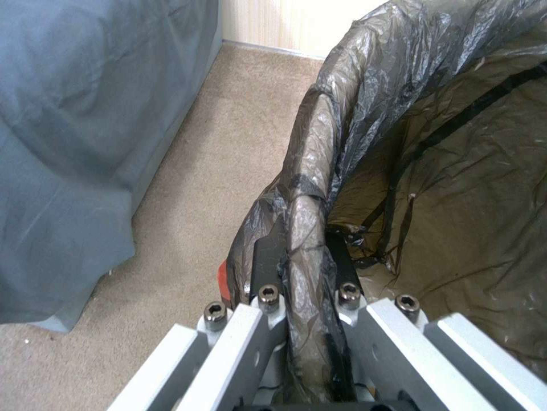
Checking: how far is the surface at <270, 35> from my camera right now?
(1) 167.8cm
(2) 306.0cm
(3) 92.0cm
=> 3
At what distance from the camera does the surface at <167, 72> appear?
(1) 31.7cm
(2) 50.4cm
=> 2
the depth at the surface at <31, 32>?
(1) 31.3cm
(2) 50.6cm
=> 1
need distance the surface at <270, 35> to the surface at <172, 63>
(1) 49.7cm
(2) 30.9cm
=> 1
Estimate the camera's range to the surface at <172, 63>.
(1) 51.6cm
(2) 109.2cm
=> 1
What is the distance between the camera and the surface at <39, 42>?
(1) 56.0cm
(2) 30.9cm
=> 2
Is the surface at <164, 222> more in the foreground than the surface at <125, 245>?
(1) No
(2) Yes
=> 1
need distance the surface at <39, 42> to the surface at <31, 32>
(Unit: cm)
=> 1.6cm
